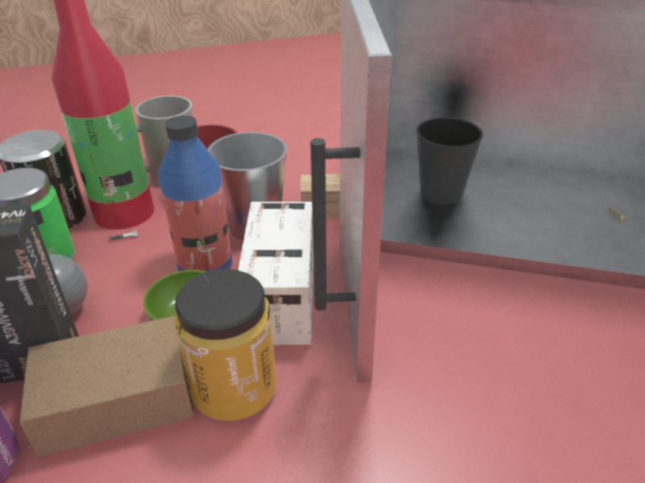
**Could you estimate how far the spot at (185, 27) is from the camera?
(a) 122.3 cm (b) 869.7 cm (c) 235.2 cm (d) 452.3 cm**
(a)

**So which is further, the jar at (226, 343) or the cup at (249, 180)?
(a) the jar (b) the cup**
(b)

**What's the distance from my viewpoint to the box at (282, 265)?
(a) 30.3 cm (b) 55.2 cm**
(b)

**Report the depth value at the bottle at (193, 200).
(a) 58.6 cm (b) 39.9 cm (c) 126.4 cm (d) 86.0 cm**
(a)

**How much deeper does the spot at (140, 82) sit in the image than the spot at (459, 375)?
(a) 120.1 cm (b) 56.3 cm**
(b)

**Depth of the spot at (584, 447) from the viewer?
(a) 95.6 cm (b) 48.0 cm**
(b)

**Can you see whether the spot at (422, 242) or the spot at (601, 158) is farther from the camera?
(a) the spot at (601, 158) (b) the spot at (422, 242)**
(a)

